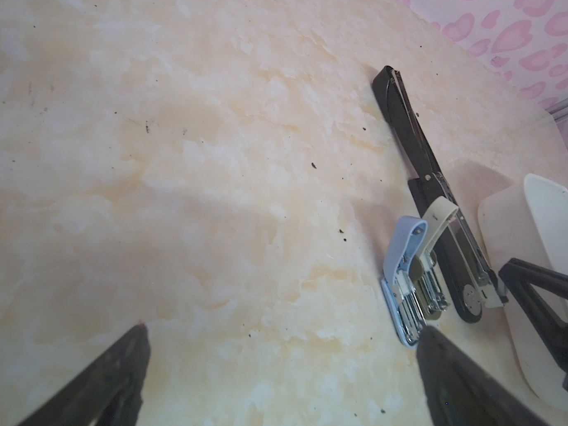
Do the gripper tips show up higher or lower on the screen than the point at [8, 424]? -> higher
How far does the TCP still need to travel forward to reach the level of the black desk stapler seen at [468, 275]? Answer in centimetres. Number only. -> 15.4
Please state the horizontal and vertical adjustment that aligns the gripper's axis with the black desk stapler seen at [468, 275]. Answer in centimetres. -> right by 19.9, down by 12.3
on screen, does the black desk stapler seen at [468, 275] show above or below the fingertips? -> above
